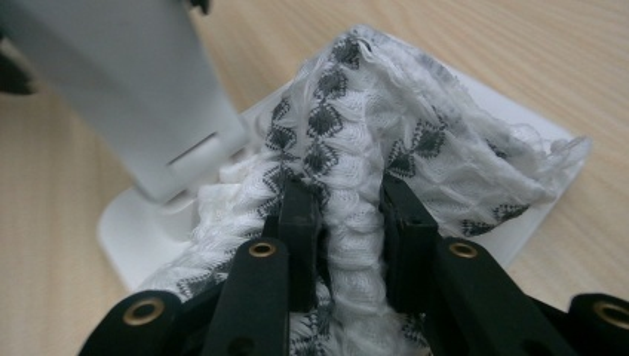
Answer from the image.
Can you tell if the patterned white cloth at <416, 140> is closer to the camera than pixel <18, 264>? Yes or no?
Yes.
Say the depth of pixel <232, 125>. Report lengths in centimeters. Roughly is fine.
The camera is 11 cm from pixel <232, 125>.
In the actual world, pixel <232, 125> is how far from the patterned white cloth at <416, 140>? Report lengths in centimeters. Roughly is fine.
It's about 6 cm.
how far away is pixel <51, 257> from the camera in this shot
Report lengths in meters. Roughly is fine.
It's 0.14 m away.
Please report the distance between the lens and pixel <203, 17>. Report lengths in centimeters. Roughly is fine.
Depth: 23 cm.
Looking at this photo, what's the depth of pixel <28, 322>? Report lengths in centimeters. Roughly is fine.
I'd say 12 cm.
